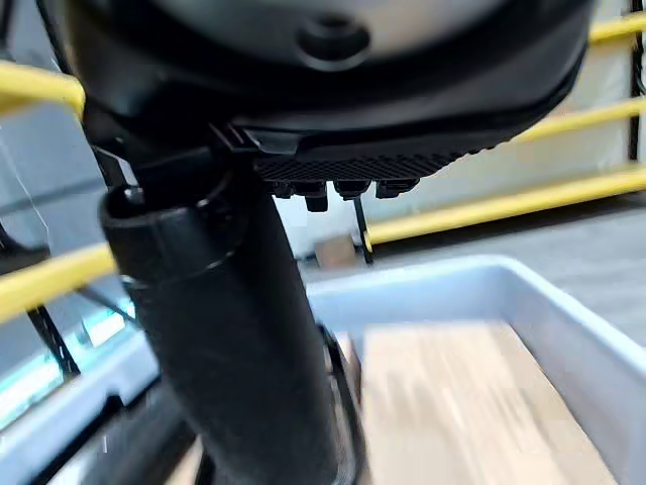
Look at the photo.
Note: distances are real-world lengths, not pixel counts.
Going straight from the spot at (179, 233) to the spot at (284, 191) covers 4.3cm.
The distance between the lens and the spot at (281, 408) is 7.4cm.
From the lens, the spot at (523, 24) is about 4.5cm away.
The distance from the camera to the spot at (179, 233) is 5.2cm.
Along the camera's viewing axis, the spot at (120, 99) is 5.0cm out.
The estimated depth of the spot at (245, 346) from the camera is 6.3cm.
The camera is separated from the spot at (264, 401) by 7.1cm.
